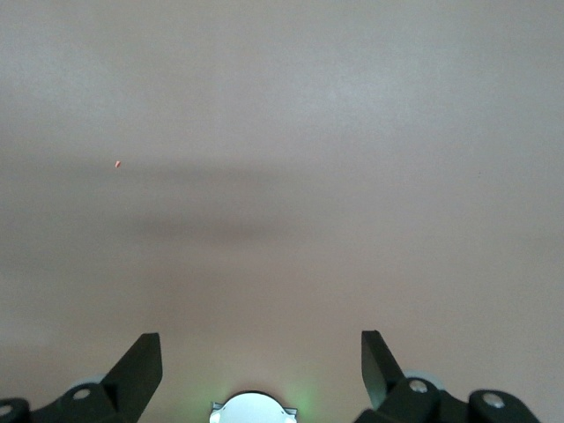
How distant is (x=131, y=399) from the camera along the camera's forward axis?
121 mm

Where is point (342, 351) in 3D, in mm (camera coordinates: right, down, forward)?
(120, 285, 701)

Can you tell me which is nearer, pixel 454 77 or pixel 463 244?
pixel 454 77

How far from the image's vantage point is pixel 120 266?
2.196ft

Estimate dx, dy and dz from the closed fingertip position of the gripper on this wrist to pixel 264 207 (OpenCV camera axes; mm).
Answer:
(-25, -70, 462)

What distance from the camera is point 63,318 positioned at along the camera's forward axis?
0.706m

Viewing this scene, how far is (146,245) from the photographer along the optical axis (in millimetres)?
655

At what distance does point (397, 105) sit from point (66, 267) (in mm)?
697

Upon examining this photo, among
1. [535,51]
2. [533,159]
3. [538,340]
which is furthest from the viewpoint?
[538,340]

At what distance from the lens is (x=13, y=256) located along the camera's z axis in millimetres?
672

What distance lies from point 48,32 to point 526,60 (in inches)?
30.80

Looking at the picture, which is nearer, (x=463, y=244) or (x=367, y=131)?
(x=367, y=131)

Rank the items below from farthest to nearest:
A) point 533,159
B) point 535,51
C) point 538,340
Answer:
point 538,340 → point 533,159 → point 535,51

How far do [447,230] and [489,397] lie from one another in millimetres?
581

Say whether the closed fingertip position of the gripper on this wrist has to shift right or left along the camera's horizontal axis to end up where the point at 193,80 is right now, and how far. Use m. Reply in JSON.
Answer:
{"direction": "left", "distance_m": 0.142}

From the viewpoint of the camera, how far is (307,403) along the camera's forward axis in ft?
2.428

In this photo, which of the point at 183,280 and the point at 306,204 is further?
the point at 183,280

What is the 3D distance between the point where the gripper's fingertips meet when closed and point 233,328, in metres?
0.569

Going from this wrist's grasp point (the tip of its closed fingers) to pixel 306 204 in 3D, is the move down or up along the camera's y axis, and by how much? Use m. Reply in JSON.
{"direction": "up", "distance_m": 0.074}

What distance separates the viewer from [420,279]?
0.652 meters

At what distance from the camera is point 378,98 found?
1.866 feet

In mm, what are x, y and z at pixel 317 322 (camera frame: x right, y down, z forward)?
(67, 220, 685)

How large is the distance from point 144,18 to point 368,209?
497mm

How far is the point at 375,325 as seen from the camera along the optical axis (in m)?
0.682

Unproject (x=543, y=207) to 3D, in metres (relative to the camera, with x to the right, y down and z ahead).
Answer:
(0.465, -0.010, 0.606)

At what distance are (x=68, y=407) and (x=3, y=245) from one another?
0.752 metres

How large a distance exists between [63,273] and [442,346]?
0.780 metres
